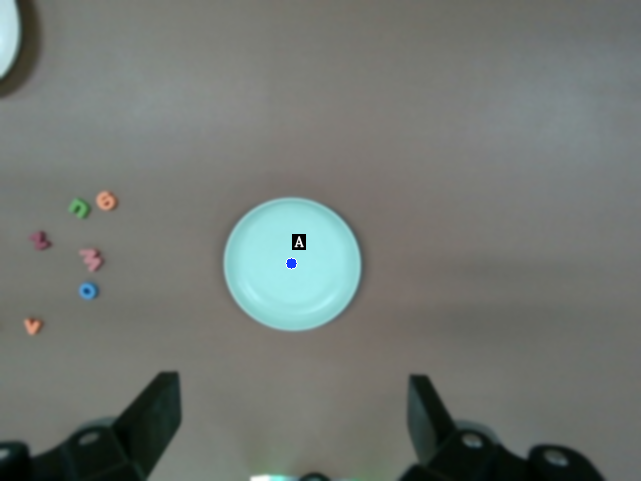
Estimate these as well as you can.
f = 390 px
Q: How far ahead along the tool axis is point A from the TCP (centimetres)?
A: 41.9 cm
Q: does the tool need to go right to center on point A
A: Nope
